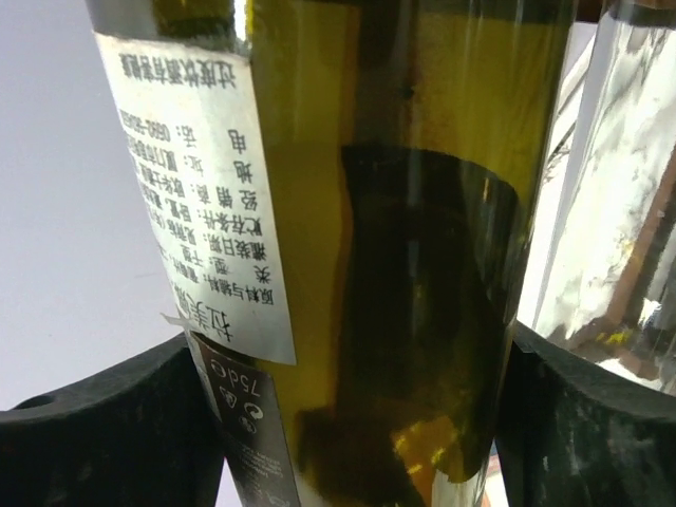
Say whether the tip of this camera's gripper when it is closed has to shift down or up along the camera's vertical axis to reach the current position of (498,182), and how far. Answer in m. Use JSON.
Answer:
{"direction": "up", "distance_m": 0.031}

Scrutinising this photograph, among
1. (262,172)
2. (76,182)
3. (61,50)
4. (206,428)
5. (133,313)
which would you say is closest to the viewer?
(262,172)

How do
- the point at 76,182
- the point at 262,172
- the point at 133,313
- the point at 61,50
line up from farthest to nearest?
the point at 133,313 → the point at 76,182 → the point at 61,50 → the point at 262,172

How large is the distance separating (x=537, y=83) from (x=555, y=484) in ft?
0.231

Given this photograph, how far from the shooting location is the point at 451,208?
68 millimetres

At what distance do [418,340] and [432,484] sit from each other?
0.040m

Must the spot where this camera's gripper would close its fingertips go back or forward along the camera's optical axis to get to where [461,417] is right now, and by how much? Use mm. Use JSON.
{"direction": "back", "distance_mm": 58}

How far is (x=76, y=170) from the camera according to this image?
0.278m

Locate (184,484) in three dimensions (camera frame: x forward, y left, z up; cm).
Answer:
(10.0, 3.3, -4.9)

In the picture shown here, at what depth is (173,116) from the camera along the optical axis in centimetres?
6.3

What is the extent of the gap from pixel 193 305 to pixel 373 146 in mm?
42

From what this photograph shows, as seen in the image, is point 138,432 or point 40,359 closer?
point 138,432

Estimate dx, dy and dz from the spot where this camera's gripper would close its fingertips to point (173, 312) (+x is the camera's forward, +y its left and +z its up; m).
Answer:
(0.279, 0.156, -0.033)

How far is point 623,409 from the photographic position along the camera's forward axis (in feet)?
0.203

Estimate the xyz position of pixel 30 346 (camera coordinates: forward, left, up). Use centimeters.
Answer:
(39.4, 24.9, -7.6)

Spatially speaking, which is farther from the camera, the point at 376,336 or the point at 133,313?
the point at 133,313

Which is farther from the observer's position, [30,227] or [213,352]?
[30,227]

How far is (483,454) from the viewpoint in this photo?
10.4cm

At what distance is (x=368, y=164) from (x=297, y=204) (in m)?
0.011

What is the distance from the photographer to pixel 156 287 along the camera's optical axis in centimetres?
39.2

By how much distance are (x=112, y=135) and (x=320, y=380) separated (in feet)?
0.795

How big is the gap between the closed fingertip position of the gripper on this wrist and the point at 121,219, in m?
0.232

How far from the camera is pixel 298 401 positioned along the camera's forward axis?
3.21 inches

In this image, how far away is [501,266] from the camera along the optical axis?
0.079 metres

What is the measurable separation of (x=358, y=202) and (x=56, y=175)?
10.59 inches

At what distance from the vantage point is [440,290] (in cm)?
7.4

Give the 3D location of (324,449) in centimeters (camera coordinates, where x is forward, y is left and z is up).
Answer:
(8.7, 0.2, -3.7)
